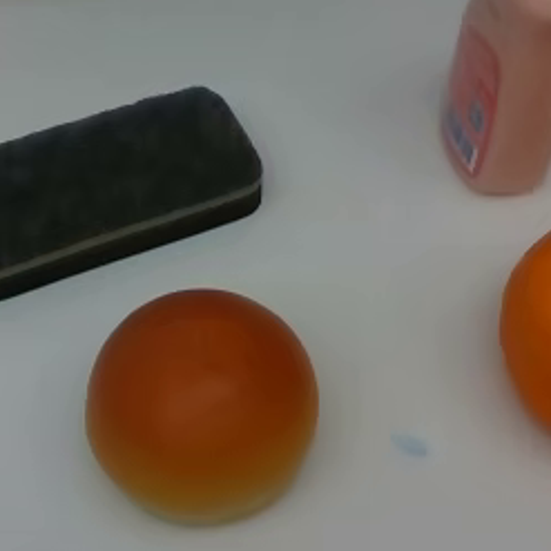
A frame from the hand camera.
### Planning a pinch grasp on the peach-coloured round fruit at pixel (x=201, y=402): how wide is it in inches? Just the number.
2.4

